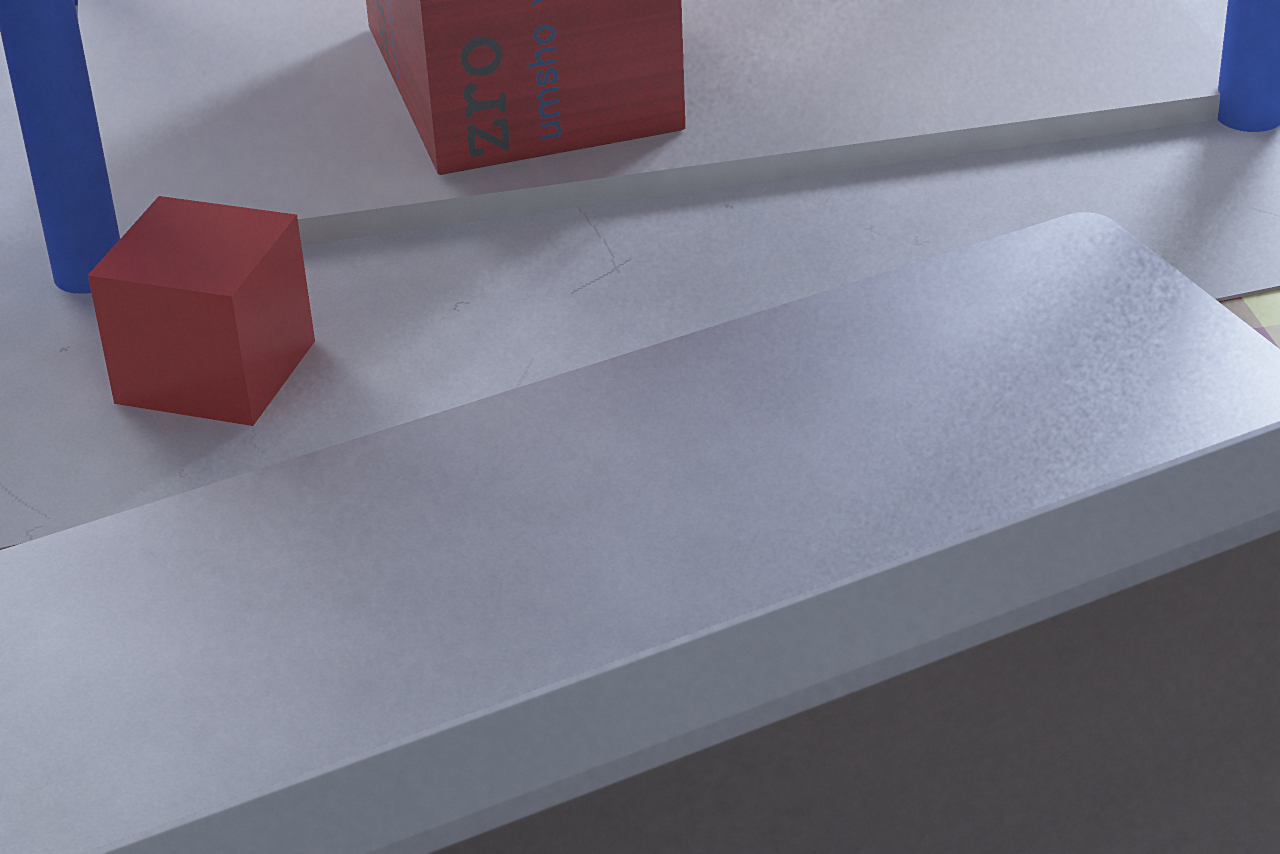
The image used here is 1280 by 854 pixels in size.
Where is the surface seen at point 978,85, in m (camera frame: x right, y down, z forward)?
(0.090, -0.091, 0.650)

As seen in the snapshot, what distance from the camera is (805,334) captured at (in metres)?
0.551

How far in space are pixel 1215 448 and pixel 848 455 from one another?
13.42 inches

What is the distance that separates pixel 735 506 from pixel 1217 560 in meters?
0.333

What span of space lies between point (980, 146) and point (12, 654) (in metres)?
0.290

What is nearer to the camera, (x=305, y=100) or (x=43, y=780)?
(x=43, y=780)

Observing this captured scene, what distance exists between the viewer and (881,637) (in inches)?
6.31

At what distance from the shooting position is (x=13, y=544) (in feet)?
1.706

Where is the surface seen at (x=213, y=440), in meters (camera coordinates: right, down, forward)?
(-0.095, 0.003, 0.547)

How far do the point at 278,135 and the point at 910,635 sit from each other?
1.652 ft

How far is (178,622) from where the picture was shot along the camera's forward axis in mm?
479

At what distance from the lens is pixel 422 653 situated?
1.538 ft

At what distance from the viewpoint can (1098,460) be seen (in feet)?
1.670

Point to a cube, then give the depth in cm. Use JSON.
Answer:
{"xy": [203, 309], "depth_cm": 53.5}

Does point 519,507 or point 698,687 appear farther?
point 519,507

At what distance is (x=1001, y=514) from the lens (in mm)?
496

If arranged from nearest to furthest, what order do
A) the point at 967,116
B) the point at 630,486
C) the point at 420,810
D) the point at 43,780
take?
the point at 420,810 → the point at 43,780 → the point at 630,486 → the point at 967,116

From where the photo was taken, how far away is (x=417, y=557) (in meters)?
0.492
